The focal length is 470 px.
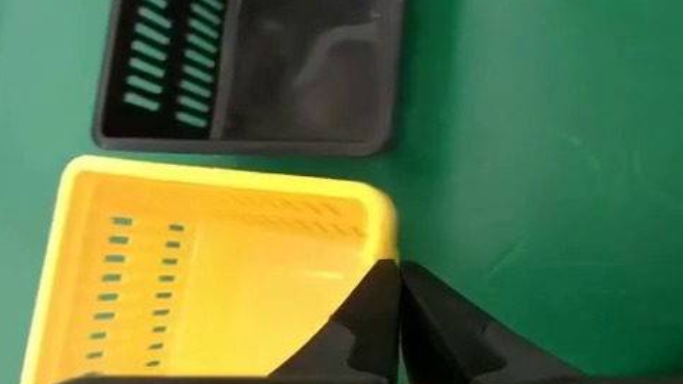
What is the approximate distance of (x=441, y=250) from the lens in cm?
17.0

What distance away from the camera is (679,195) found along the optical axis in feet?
0.477

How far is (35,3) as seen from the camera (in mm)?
280

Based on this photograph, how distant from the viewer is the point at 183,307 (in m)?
0.199

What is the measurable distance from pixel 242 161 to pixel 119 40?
6.7cm

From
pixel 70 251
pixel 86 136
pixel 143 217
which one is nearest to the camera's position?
pixel 70 251

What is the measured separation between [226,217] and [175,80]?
0.061 m

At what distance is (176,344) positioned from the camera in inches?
7.75

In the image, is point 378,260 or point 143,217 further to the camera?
point 143,217

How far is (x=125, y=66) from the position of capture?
178 mm

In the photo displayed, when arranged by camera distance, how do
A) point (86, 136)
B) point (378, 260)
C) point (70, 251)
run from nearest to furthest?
point (378, 260) < point (70, 251) < point (86, 136)

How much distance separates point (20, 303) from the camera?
243 mm

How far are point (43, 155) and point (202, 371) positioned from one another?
0.511 feet

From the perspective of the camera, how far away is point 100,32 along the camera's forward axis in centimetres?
25.6

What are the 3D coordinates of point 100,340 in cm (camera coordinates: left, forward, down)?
(8.8, 16.9, 5.4)

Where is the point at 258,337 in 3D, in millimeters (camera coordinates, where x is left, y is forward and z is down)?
(33, 186, 59)

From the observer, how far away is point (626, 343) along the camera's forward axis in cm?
14.3

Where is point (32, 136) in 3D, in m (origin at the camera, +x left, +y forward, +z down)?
(0.172, 0.262, -0.031)

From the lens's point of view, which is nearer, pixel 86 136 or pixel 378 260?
pixel 378 260

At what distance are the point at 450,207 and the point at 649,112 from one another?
0.073m

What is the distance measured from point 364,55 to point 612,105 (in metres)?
0.094

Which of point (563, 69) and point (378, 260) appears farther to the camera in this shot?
point (563, 69)

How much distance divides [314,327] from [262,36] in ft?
0.421
